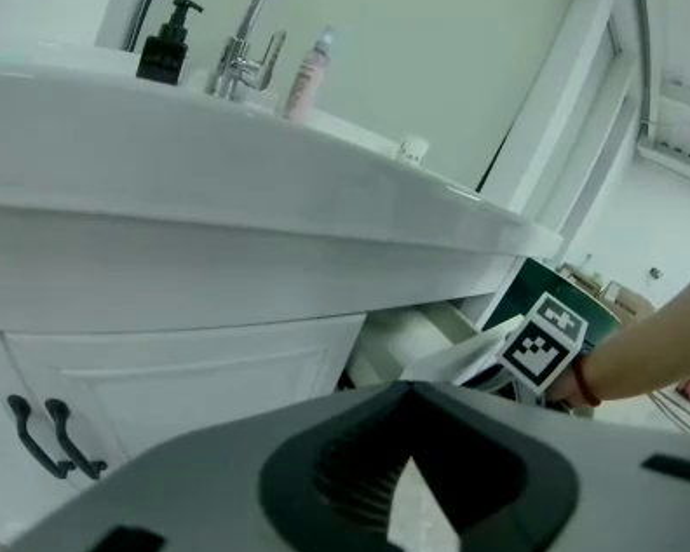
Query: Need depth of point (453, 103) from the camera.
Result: ~87.1 cm
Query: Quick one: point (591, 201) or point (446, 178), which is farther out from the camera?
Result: point (591, 201)
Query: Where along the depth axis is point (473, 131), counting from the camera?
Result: ~100.5 cm
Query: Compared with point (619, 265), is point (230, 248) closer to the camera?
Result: yes
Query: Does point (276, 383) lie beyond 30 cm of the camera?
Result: no
